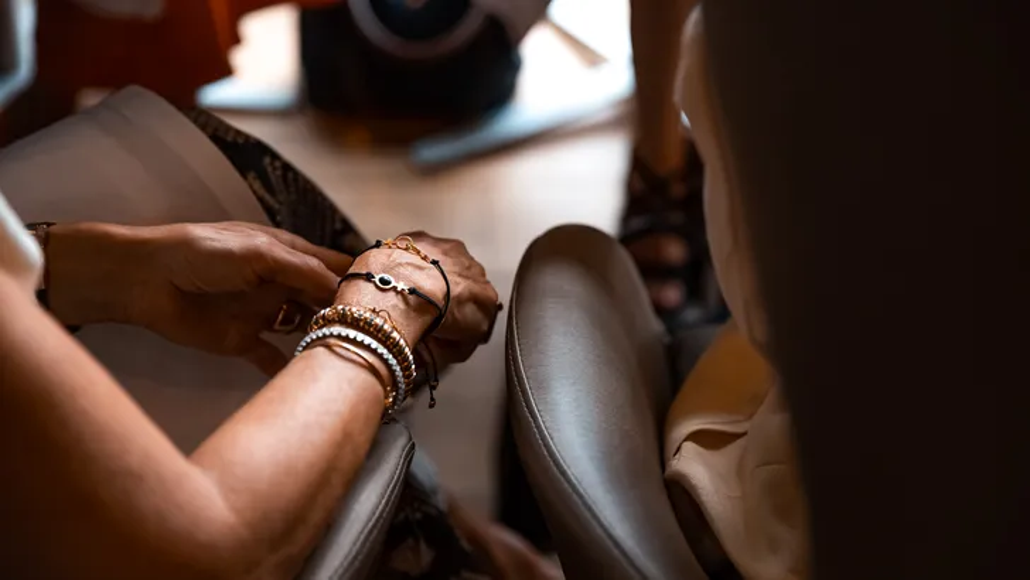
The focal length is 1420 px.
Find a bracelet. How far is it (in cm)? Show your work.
Pixel: (365, 324)
Edge pixels: (328, 307), (439, 381)
Size in the image = √((439 - 328)² + (381 - 307)²) = 133 px
Real size ≈ 7.6 cm
Depth = focal length × real size / size in the image = 1420 × 7.6 / 133 = 81.1 cm
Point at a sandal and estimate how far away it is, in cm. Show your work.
Pixel: (682, 227)
Edge pixels: (638, 159), (693, 324)
Size in the image = √((693 - 638)² + (324 - 159)²) = 174 px
Real size ≈ 16.4 cm
Depth = focal length × real size / size in the image = 1420 × 16.4 / 174 = 133.8 cm
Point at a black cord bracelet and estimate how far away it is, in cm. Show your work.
Pixel: (423, 296)
Edge pixels: (354, 256), (449, 306)
Size in the image = √((449 - 354)² + (306 - 256)²) = 107 px
Real size ≈ 6.6 cm
Depth = focal length × real size / size in the image = 1420 × 6.6 / 107 = 87.6 cm
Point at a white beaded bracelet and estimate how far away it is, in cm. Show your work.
Pixel: (367, 344)
Edge pixels: (319, 328), (403, 379)
Size in the image = √((403 - 319)² + (379 - 328)²) = 98 px
Real size ≈ 5.6 cm
Depth = focal length × real size / size in the image = 1420 × 5.6 / 98 = 81.1 cm
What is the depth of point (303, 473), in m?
0.743
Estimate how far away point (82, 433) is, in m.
0.674
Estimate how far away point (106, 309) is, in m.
0.913
